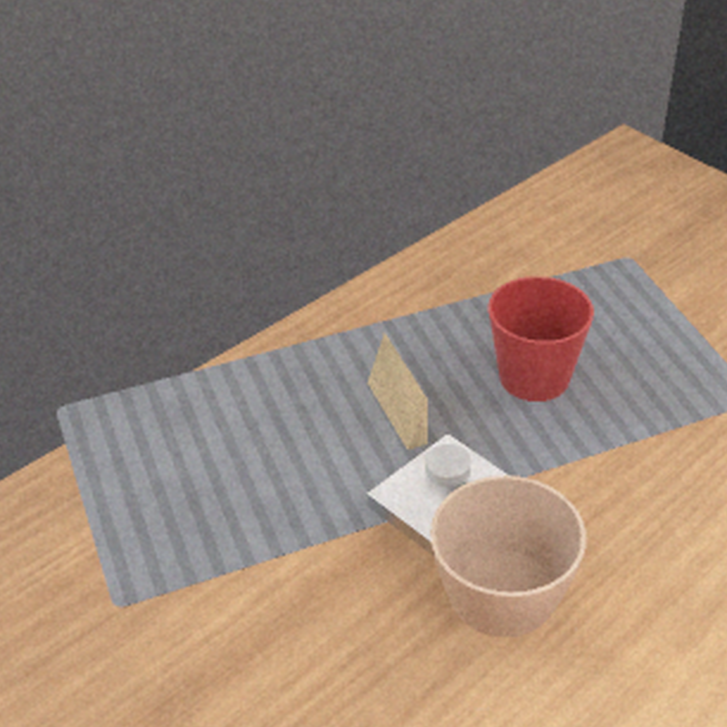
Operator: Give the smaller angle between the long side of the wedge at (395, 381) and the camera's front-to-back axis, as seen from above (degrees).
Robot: 20
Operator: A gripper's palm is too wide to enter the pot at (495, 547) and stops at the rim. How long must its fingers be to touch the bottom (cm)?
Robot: 7
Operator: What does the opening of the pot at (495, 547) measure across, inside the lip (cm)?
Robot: 10
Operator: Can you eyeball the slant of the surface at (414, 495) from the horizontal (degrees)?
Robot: 0
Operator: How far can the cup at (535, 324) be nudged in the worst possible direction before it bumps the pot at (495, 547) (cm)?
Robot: 14
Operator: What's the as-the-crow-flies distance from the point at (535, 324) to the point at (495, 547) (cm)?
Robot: 24
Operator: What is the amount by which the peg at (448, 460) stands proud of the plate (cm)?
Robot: 1
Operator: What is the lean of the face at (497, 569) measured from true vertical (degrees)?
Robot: 90
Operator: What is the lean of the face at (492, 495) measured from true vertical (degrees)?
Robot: 9
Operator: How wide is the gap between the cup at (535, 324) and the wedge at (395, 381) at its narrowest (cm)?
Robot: 8
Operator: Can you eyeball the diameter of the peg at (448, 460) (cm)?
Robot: 4
